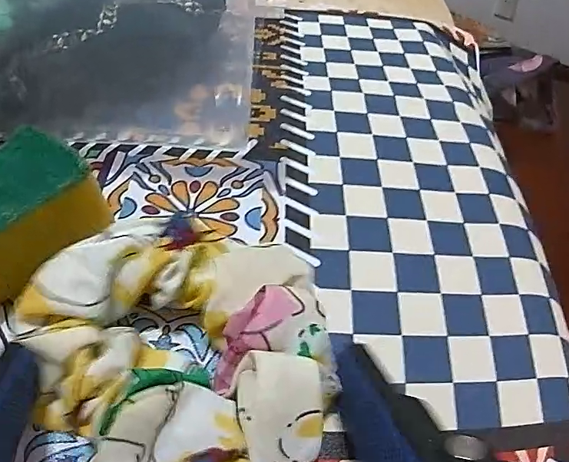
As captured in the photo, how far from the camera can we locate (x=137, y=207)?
0.157m

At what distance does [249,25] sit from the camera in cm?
13.7

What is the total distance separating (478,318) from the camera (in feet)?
0.463

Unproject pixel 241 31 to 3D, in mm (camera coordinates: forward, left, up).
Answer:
(138, 11, 62)

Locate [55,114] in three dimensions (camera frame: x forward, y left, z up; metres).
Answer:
(0.164, 0.087, 0.046)

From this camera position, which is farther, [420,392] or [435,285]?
[435,285]

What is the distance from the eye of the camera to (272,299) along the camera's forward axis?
115 millimetres

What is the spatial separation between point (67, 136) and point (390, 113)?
139 millimetres

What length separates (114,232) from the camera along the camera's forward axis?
0.123 meters

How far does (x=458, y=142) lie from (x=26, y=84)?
0.178 metres

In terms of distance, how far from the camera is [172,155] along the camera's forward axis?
17.7 centimetres

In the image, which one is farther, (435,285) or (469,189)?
(469,189)

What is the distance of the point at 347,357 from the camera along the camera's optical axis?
11.2 cm

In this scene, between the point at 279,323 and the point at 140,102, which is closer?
the point at 279,323

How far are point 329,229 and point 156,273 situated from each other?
0.212 ft

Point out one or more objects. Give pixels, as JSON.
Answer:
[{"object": "scrunchie", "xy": [189, 361]}]

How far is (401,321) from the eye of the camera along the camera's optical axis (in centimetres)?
13.9

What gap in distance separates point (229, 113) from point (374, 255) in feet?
0.229
